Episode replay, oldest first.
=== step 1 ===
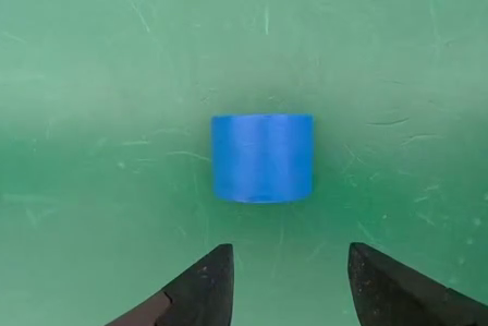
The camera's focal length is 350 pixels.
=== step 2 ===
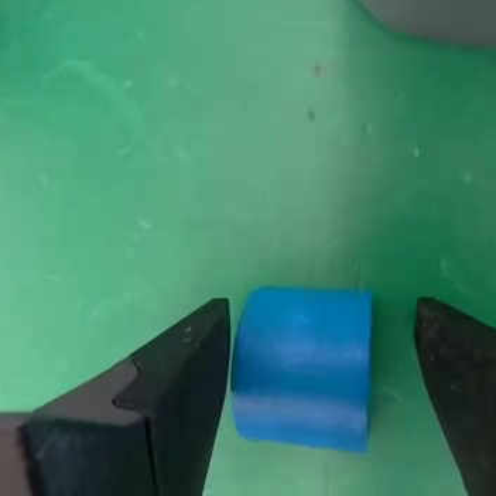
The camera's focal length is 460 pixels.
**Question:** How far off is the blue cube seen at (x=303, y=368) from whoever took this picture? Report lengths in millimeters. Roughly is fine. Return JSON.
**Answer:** {"estimate_mm": 94}

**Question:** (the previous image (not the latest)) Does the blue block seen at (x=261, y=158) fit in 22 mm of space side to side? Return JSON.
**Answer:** {"estimate": false}

